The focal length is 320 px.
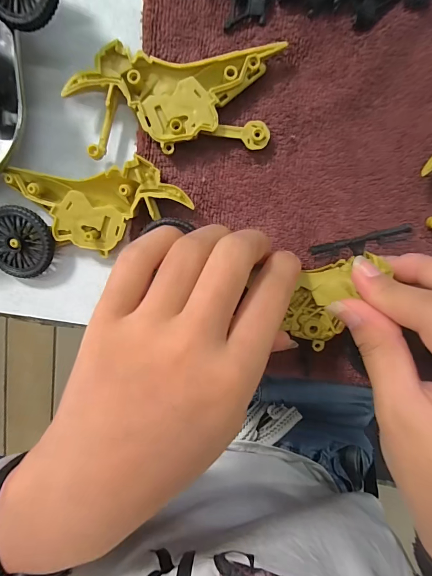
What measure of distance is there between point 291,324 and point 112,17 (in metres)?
0.18

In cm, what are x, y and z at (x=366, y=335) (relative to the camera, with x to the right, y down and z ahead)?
(6.8, 2.1, 14.7)

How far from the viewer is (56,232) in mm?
174

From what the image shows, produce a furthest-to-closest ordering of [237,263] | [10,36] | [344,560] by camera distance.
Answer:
[344,560] → [10,36] → [237,263]

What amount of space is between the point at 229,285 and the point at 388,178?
0.390 ft

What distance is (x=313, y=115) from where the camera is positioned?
168mm

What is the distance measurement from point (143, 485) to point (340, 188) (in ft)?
0.55

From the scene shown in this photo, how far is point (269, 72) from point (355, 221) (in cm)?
9.0

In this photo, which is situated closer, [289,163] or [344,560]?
[289,163]

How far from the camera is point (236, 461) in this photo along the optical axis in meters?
0.29

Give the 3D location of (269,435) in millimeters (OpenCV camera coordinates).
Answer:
(54, 147, 323)

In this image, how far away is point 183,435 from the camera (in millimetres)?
115

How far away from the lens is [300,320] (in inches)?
6.69

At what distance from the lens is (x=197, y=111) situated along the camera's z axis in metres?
0.16

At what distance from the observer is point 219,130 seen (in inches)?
6.52

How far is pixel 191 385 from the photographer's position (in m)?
0.11

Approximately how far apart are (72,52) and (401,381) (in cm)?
22.4

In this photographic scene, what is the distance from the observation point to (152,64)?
0.16 metres

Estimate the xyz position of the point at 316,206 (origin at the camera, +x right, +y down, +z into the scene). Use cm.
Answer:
(5.5, -4.5, 17.8)

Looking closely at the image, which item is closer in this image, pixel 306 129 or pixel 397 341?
pixel 397 341

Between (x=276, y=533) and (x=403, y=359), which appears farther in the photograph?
(x=276, y=533)

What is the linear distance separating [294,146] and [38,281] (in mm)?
162

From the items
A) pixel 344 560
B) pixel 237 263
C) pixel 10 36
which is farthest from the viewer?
pixel 344 560
